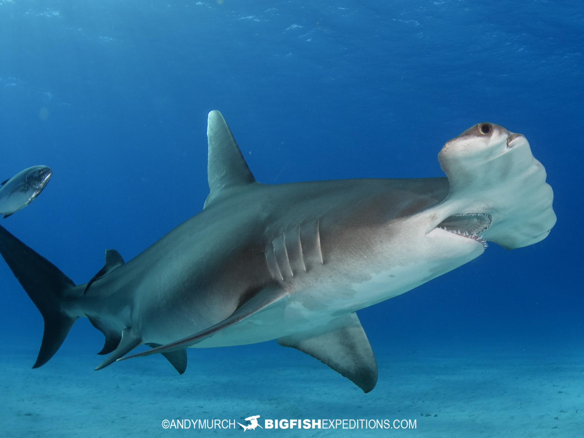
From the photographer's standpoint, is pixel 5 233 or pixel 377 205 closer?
pixel 377 205

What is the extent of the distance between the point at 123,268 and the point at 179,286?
1.20m

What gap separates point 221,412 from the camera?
613 cm

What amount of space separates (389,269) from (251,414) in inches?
191

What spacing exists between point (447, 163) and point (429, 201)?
348 mm

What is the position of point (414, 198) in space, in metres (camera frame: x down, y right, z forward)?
(-0.10, 0.59, 1.93)

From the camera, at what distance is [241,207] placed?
122 inches

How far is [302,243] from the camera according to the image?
2334 millimetres

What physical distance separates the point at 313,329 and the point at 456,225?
61.5 inches

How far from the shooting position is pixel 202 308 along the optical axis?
2859 millimetres

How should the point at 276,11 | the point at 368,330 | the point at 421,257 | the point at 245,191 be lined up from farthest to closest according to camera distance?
1. the point at 368,330
2. the point at 276,11
3. the point at 245,191
4. the point at 421,257

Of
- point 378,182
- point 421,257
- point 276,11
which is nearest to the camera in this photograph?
point 421,257

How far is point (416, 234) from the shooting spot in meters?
1.90

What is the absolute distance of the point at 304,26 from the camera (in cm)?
2166

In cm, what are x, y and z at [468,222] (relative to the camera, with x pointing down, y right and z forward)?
(2, 89, 205)

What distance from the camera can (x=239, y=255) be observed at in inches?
104

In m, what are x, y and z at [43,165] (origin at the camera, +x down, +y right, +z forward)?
(-0.72, -3.35, 5.41)

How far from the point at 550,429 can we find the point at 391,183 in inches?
173

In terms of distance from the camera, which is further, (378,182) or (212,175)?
(212,175)

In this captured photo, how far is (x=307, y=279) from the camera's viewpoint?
233cm

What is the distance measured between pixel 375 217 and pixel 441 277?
76.3 metres

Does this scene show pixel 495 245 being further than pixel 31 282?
Yes

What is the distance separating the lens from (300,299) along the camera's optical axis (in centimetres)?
245
